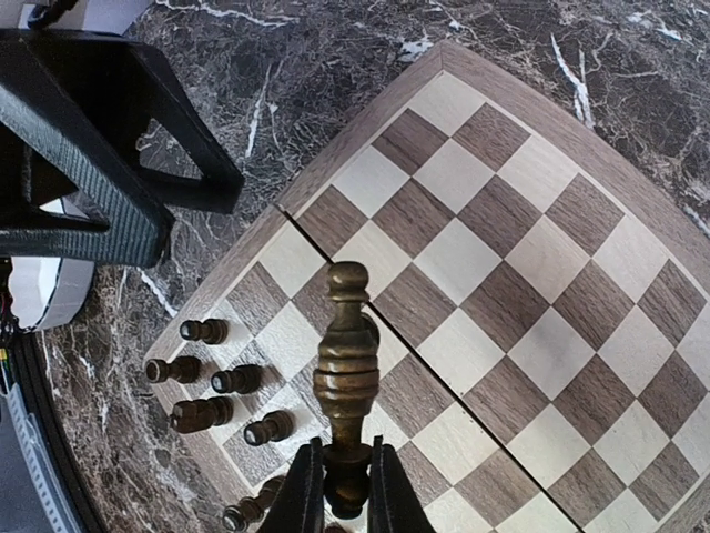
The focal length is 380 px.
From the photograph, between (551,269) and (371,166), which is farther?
(371,166)

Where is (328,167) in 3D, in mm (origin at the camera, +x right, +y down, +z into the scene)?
(-8, -55, 203)

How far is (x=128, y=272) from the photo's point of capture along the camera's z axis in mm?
282

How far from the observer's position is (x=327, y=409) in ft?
0.288

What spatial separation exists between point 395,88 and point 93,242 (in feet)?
0.580

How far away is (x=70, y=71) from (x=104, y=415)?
0.281 meters

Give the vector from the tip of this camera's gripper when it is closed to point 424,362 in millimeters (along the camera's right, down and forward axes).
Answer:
(36, -9, 73)

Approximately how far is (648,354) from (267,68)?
0.314 metres

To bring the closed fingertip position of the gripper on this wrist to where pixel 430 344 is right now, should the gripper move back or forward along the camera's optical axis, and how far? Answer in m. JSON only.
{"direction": "forward", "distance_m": 0.073}

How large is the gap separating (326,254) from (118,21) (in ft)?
1.636

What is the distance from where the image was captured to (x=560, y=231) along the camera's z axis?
0.156 meters

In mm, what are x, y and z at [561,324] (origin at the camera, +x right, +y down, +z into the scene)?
(96, 25, 148)

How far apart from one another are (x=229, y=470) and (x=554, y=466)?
0.560ft

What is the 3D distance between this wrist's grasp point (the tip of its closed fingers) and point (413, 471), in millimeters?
83

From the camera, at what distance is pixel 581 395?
0.139m

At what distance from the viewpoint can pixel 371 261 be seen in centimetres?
18.4

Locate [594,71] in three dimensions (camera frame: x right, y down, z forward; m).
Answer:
(0.159, -0.124, 0.184)

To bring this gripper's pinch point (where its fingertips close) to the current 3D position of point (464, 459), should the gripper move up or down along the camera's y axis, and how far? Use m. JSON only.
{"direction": "down", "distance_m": 0.034}

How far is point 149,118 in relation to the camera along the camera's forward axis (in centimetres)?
12.9

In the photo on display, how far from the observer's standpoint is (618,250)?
144 mm

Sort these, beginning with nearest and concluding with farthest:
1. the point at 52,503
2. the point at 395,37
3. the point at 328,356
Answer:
the point at 328,356 < the point at 395,37 < the point at 52,503

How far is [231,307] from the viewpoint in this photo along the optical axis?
20.7 centimetres

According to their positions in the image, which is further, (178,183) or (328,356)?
(178,183)

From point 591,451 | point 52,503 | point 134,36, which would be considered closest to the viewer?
point 591,451

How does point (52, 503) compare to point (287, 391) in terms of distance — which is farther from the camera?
point (52, 503)

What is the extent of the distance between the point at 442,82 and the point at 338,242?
0.107 meters

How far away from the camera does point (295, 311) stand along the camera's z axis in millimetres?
193
